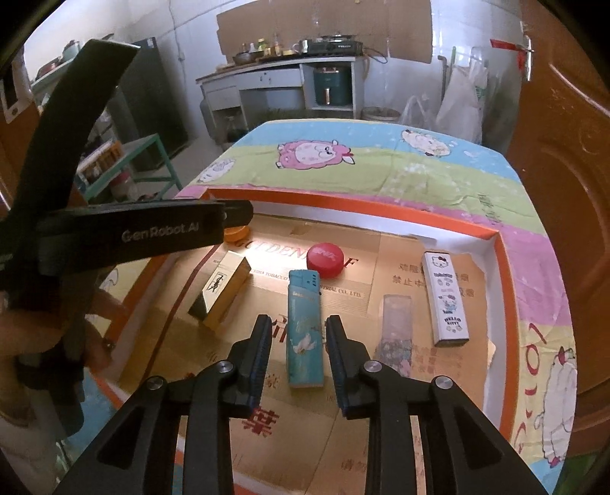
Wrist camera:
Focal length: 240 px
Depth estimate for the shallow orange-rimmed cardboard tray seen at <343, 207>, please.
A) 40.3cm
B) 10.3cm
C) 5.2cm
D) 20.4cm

D) 20.4cm

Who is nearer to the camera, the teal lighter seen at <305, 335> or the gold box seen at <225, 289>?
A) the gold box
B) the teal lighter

B) the teal lighter

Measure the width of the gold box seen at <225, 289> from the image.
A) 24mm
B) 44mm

A) 24mm

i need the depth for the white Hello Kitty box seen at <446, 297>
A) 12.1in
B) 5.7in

B) 5.7in

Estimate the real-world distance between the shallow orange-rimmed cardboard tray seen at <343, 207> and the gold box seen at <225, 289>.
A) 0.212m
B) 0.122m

B) 0.122m

